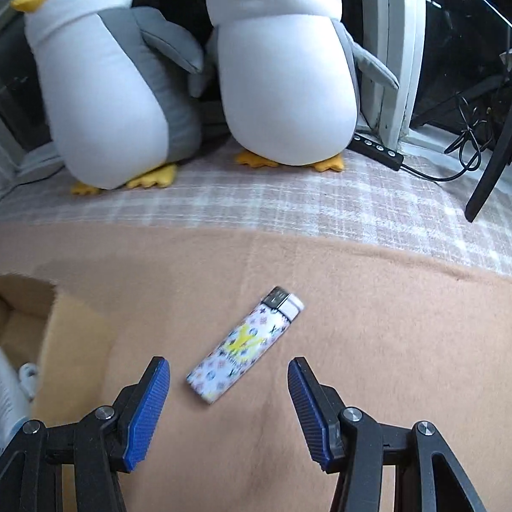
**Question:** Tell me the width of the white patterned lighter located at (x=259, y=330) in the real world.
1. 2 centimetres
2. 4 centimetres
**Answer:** 1. 2 centimetres

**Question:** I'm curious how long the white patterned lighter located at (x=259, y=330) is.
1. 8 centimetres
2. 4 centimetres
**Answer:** 1. 8 centimetres

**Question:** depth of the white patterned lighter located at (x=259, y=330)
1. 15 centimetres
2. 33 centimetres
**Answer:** 1. 15 centimetres

